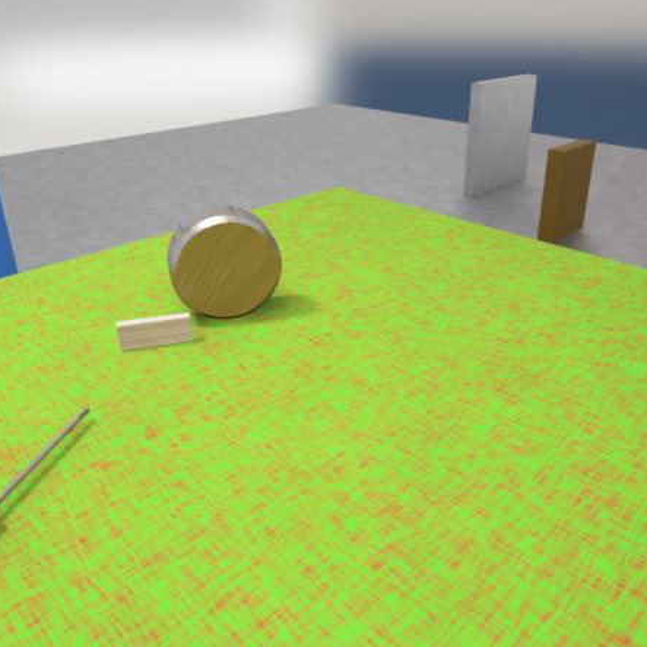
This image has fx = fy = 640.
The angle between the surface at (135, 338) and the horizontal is 90°.
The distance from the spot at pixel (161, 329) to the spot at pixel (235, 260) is 7.4 centimeters.
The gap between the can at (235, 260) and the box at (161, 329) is 1.8 centimeters.
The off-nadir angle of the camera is 62°.
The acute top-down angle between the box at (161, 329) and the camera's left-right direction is 15°.
